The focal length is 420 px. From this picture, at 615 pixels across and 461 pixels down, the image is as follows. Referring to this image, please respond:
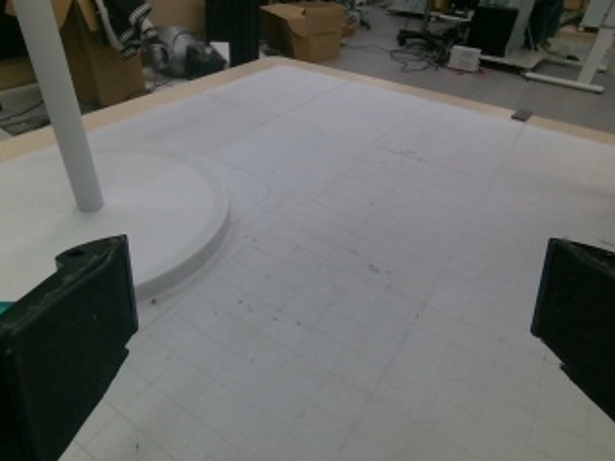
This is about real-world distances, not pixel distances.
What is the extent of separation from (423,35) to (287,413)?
11.205 ft

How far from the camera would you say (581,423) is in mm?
211

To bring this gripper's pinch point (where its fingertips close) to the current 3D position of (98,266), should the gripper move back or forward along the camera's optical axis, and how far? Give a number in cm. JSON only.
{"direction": "back", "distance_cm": 3.4}

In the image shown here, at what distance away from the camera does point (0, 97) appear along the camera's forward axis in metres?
2.00

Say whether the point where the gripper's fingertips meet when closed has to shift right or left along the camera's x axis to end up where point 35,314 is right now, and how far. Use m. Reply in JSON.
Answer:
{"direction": "left", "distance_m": 0.046}

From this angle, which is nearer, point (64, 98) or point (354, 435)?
point (354, 435)

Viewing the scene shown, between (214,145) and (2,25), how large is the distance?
2096 mm

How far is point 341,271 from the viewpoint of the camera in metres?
0.29

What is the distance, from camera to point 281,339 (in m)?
0.24

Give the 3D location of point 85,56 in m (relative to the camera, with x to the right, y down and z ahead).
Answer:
(-0.998, -0.782, 1.827)

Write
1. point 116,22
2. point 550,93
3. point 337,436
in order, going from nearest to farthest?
point 337,436 → point 116,22 → point 550,93

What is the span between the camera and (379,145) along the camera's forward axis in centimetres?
46.1

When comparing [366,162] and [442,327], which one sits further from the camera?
[366,162]

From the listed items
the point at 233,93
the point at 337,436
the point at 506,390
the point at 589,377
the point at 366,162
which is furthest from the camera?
the point at 233,93

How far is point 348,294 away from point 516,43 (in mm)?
3471

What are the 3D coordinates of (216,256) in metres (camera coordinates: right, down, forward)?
(-0.064, 0.018, 0.291)

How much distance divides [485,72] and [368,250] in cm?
314.6

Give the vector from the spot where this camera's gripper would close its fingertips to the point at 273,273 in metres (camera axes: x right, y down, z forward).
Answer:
(-0.028, 0.022, 0.168)

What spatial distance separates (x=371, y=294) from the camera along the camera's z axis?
273 millimetres

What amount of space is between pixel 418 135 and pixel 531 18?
3.41 m

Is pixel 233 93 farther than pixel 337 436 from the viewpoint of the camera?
Yes

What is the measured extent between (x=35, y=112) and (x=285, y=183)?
2.06 meters

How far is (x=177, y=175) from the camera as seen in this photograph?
356 millimetres

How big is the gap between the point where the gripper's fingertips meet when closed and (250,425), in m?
0.12

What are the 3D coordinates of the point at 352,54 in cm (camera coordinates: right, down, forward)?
(32.7, -128.7, 305.9)

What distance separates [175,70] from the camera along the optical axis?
7.510 feet

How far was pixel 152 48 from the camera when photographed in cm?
225.0
